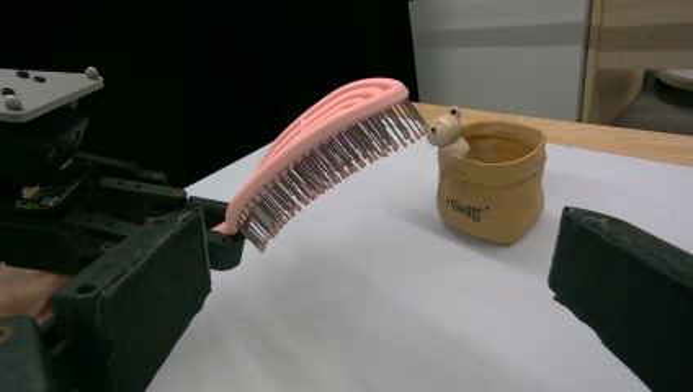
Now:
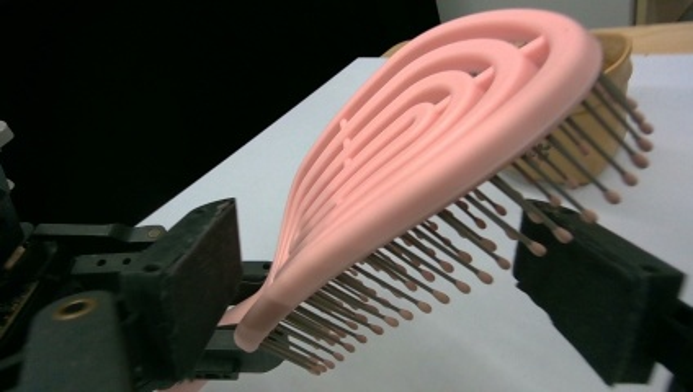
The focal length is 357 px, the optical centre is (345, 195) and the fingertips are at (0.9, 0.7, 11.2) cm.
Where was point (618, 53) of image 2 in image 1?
[537, 143]
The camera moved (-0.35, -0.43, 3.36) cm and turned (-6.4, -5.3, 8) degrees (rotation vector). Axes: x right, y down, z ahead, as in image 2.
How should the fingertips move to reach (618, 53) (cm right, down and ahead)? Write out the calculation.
In image 1: (537, 143)
Lens distortion: small
Without the rotation = (537, 143) rotated by (6.4, 5.3, -8) degrees = (575, 66)
Disparity in x = 575 − 618 = -43 px
Pixels from centre = 575 − 345 = 230 px
Depth = (focal length × move right − pixels from centre × move ahead) / disparity = (357 × (-0.35) − 230 × 3.36) / (-43) = (-124.95 − 772.8) / (-43) = -897.75 / (-43) = 20.9 cm
Right of the camera ≈ 16.2 cm
Down from the camera ≈ -8.5 cm
Offset = (right, down, depth) − fingertips = (16.2, -8.5, 20.9) − (0.9, 0.7, 11.2) = (15.3, -9.2, 9.7) cm
Between the fingers? no
